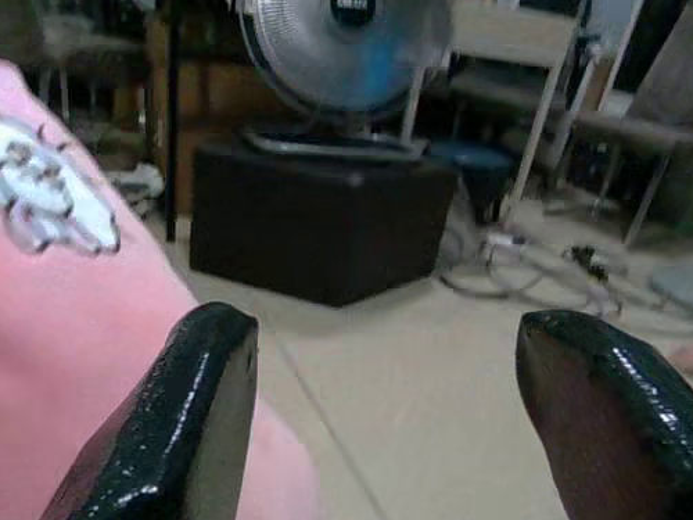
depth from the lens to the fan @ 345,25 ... 1.145 meters.
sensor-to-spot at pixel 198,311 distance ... 0.093 meters.
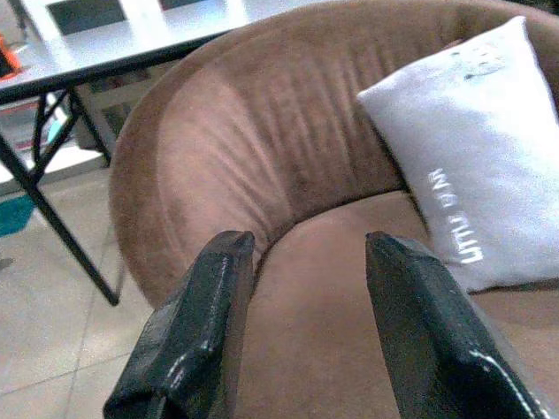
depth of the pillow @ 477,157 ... 0.497 meters.
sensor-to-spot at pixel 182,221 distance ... 0.494 meters.
